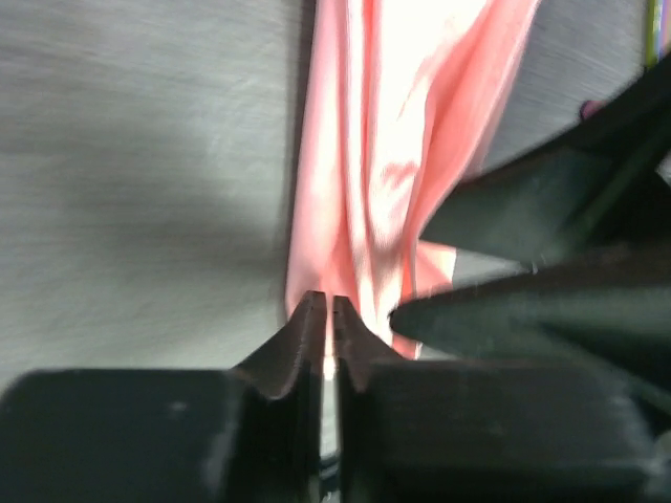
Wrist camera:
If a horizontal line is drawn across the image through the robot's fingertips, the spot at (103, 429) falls below it.
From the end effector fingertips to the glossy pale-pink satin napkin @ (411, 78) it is 3 inches.
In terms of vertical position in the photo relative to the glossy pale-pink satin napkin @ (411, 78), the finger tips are further down.
